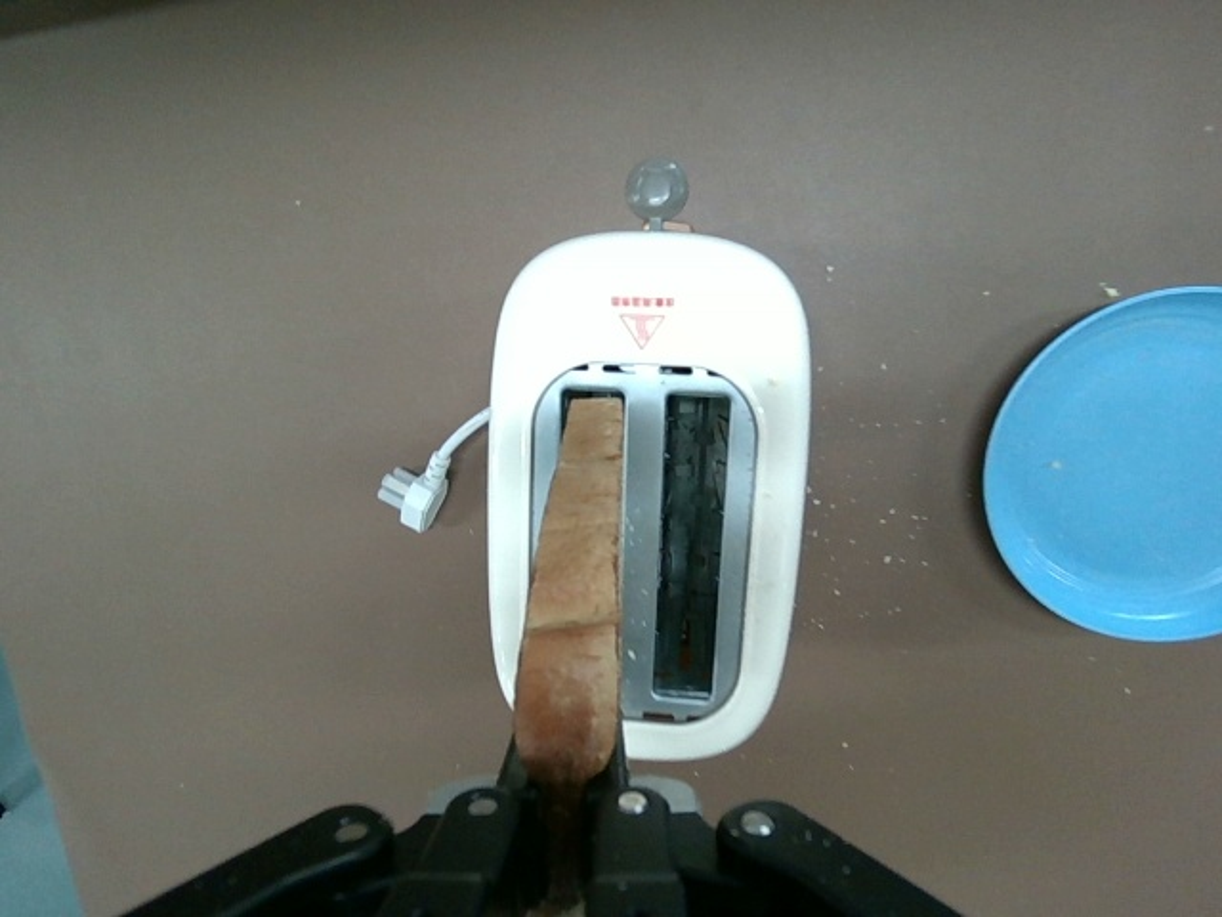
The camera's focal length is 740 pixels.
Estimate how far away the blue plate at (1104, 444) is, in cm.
42.0
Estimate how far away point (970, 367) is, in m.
0.42
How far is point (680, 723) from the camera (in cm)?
31.4
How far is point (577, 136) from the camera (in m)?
0.42
